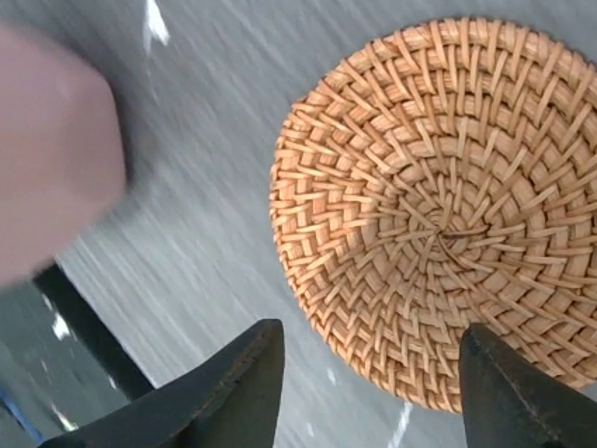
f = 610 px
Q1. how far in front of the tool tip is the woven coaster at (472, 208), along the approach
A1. 17 mm

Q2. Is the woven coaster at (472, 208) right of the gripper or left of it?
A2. right

